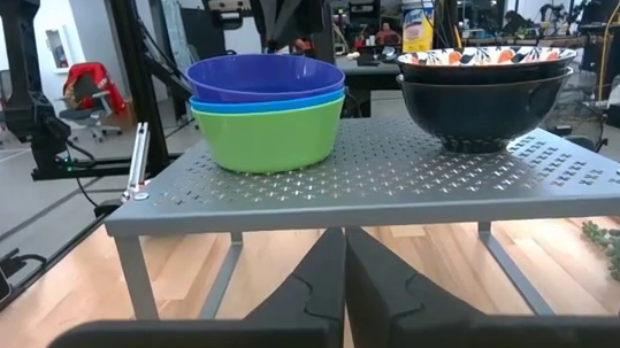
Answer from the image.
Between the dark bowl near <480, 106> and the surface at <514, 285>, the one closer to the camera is the dark bowl near <480, 106>.
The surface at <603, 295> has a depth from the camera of 34.0 cm.
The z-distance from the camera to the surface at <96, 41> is 459.8 cm.
